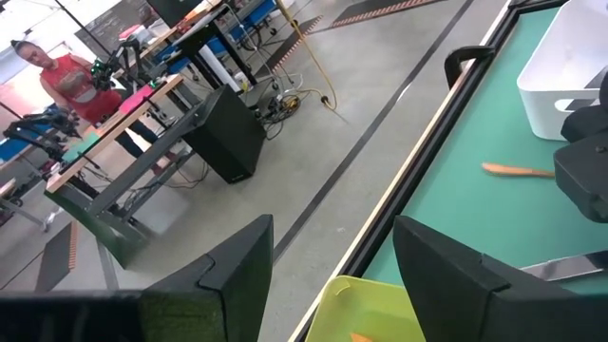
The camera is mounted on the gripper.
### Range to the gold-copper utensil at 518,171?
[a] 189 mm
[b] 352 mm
[b]

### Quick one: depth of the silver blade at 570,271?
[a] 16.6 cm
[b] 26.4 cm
[b]

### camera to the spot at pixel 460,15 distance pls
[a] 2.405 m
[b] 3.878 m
[a]

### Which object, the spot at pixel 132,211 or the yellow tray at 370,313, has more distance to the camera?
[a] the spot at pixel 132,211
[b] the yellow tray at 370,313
[a]

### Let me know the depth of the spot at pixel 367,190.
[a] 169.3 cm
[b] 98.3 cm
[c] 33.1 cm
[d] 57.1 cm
[a]

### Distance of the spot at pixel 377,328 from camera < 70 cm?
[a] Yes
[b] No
[a]

